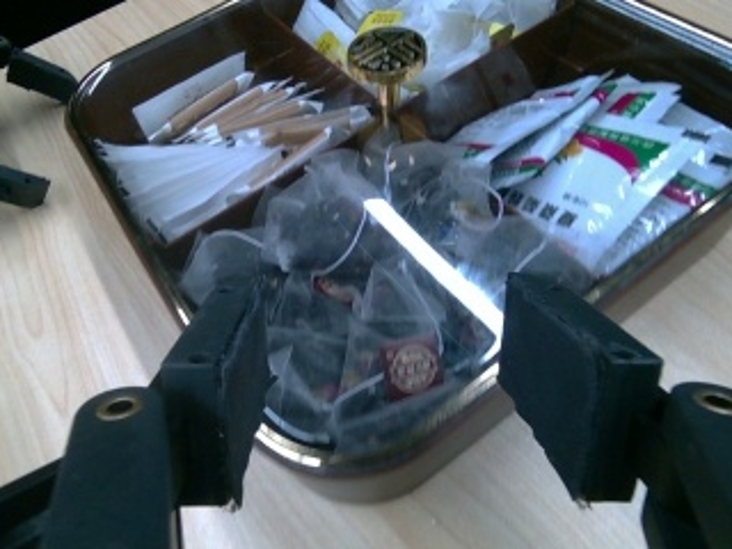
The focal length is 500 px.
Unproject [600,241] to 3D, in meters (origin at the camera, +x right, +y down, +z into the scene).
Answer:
(0.087, -0.012, 0.190)

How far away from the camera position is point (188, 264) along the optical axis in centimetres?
19.0

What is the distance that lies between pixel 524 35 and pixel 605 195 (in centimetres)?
10.3

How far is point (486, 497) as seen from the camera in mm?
191

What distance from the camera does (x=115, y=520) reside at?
0.155 feet

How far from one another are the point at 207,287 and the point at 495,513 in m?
0.137

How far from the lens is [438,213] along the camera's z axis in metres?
0.195

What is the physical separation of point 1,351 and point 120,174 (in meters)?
0.112

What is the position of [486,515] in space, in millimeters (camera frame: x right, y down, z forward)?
(45, 90, 188)

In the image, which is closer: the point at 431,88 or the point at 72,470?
the point at 72,470

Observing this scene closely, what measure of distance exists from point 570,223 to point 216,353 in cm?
17.1

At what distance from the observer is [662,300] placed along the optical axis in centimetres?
22.7

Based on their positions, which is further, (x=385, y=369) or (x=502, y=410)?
(x=502, y=410)

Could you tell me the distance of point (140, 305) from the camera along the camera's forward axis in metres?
0.248

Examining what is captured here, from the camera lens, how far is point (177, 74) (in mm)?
269

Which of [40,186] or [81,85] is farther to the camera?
[40,186]

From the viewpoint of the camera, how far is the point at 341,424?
0.509 feet
